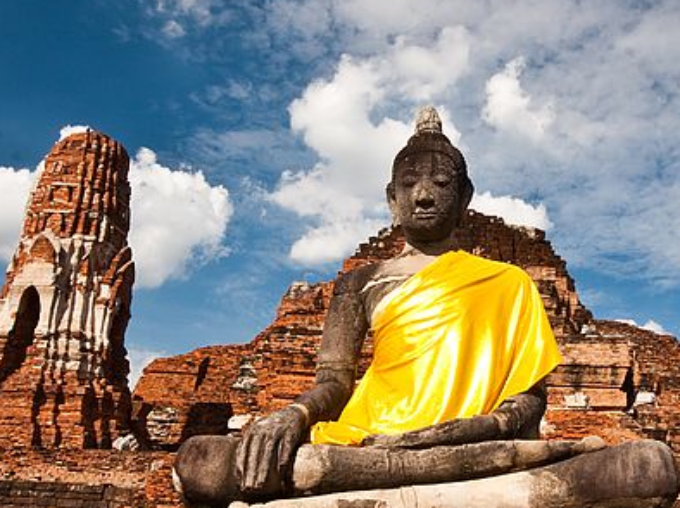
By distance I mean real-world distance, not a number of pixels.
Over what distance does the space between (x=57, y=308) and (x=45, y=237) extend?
2.44m

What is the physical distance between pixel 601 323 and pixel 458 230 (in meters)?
22.5

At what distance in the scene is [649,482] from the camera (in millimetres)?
3928

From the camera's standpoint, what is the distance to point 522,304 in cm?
551

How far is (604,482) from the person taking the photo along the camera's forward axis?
3.99m

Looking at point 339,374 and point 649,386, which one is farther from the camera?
point 649,386

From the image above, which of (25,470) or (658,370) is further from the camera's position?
(658,370)

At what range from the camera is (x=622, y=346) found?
897cm

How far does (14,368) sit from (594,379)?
2043 centimetres

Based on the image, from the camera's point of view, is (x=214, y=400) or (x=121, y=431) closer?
(x=121, y=431)

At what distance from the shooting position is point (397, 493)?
13.8 feet

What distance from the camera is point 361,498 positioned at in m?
4.16

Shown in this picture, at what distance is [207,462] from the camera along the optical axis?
450cm

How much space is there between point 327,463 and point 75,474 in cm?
1615

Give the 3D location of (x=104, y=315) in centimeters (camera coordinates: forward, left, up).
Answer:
(2548, 740, -204)

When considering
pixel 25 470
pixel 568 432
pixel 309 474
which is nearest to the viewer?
pixel 309 474

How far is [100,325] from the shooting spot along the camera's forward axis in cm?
2543

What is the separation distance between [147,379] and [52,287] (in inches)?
236

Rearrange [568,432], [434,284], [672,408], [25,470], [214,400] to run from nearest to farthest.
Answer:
[434,284]
[568,432]
[25,470]
[672,408]
[214,400]

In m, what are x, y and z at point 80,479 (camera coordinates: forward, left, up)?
(18.33, 5.99, -5.29)

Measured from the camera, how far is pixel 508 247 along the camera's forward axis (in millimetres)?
17473

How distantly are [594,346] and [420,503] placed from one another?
18.2ft

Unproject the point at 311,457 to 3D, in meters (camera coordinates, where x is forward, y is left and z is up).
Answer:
(4.37, 0.16, -1.16)
